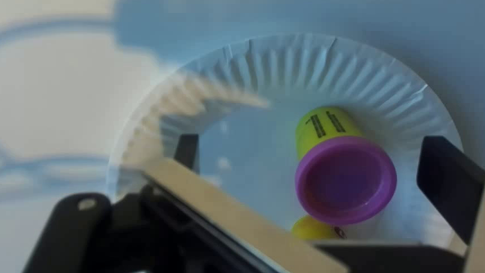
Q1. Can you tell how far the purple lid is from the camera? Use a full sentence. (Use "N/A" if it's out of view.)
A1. The distance between the camera and the purple lid comes out to 0.212 m.

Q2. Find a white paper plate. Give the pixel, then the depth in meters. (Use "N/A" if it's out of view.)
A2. (293,61), 0.228 m

